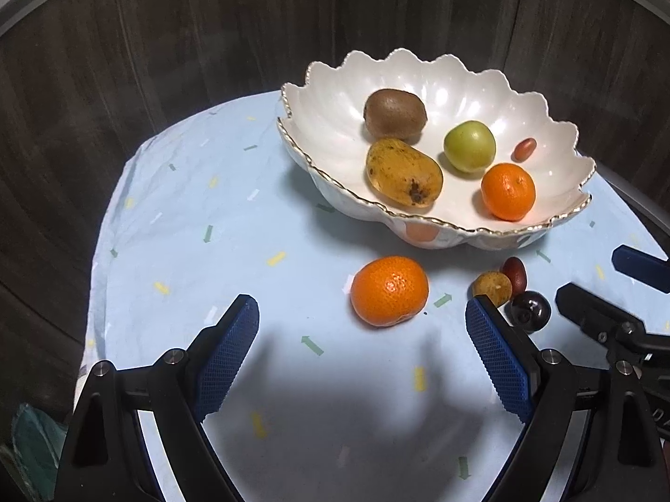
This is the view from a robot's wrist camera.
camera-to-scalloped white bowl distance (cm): 26
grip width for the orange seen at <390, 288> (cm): 4
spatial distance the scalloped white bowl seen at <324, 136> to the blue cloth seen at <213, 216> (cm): 12
